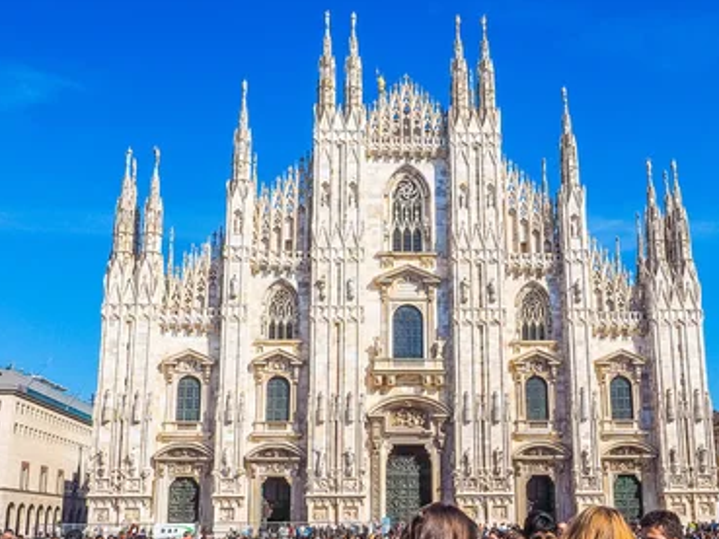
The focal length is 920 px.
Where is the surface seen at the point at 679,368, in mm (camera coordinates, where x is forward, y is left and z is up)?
(40712, -14538, -4505)

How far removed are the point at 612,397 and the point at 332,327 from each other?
13326 mm

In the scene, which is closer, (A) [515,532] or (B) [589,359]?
(A) [515,532]

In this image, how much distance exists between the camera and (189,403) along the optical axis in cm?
4117

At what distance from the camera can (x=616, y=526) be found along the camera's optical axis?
10.2ft

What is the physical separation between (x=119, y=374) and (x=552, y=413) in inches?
762

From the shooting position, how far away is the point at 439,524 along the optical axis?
3.08 meters

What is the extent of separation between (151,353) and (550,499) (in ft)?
62.5

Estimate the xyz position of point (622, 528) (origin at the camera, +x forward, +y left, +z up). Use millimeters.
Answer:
(3106, -918, -904)

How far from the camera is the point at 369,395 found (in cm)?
4103

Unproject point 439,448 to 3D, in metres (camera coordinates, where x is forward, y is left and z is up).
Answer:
(40.56, -3.58, -8.04)

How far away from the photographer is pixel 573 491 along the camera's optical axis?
39361mm

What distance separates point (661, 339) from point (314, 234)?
1653 centimetres

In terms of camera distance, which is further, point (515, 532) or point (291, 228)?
point (291, 228)

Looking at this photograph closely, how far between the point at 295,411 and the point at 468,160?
1425 cm

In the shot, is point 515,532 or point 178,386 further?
point 178,386

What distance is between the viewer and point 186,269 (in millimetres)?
42640

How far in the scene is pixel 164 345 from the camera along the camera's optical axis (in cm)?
4152

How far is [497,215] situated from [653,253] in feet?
25.1

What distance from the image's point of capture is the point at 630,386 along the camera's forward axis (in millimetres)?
41408

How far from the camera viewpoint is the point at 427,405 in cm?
4079
